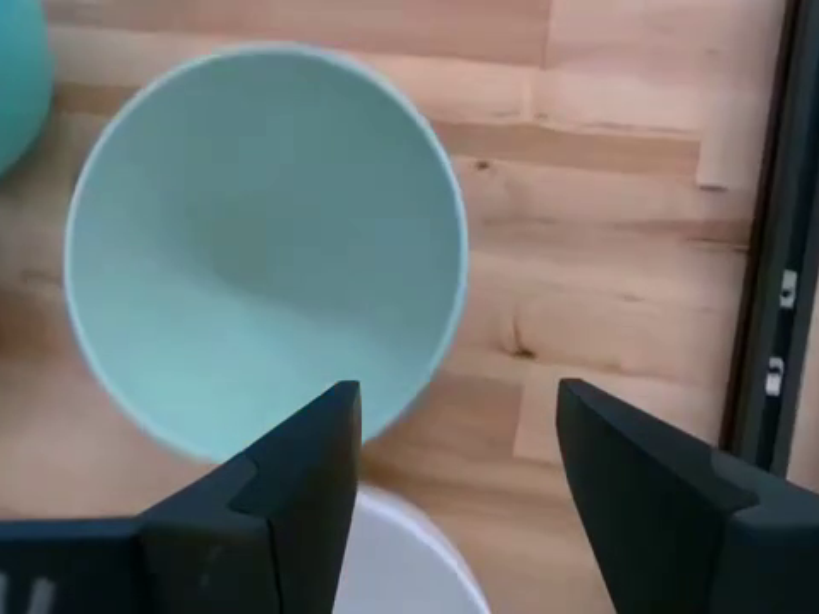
* **L/R offset from the fingertips to the mint bowl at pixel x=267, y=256:** Left by 3.2 inches
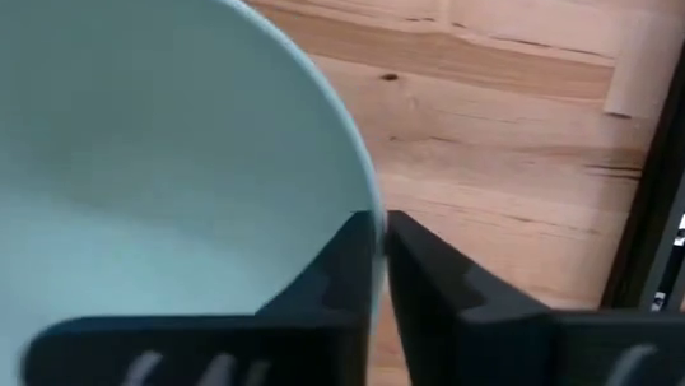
* **L/R offset from the fingertips to the black frame rail at pixel x=680, y=145:** Right by 5.3 inches
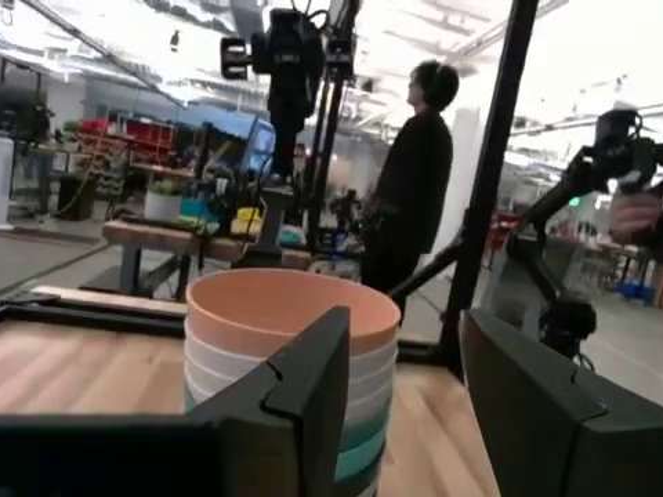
* **L/R offset from the fingertips to the salmon pink bowl at pixel x=290, y=307:** Left by 3.2 inches
